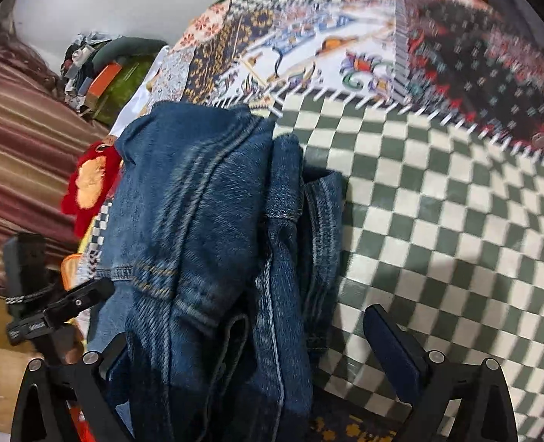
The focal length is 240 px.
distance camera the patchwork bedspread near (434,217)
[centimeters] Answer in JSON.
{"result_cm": 10.9}
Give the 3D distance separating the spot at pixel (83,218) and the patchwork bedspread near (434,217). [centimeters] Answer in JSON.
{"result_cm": 70.2}
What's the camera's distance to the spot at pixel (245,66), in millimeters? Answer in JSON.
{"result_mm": 203}
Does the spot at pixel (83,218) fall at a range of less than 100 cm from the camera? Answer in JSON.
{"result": true}
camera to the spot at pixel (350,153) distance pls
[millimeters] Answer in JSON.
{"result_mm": 130}
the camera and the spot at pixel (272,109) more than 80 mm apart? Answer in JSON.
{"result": true}
